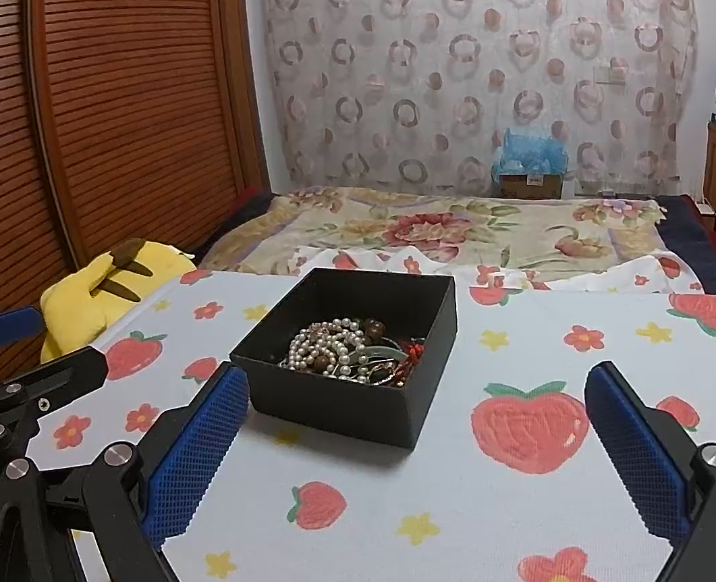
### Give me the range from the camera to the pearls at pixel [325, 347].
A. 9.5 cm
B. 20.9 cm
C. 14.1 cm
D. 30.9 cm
D. 30.9 cm

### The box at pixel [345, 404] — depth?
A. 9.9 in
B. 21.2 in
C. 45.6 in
A. 9.9 in

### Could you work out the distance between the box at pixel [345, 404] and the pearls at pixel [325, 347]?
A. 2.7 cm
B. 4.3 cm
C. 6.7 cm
C. 6.7 cm

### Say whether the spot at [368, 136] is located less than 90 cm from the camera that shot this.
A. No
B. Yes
A. No

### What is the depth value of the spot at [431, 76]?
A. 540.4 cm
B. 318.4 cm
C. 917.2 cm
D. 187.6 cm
D. 187.6 cm

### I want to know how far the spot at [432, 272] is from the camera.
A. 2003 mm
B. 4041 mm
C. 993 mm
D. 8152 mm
C. 993 mm

